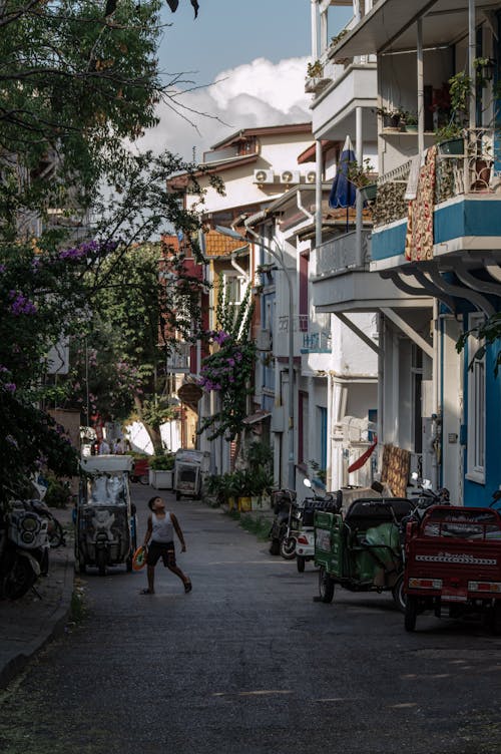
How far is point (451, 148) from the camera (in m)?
15.555
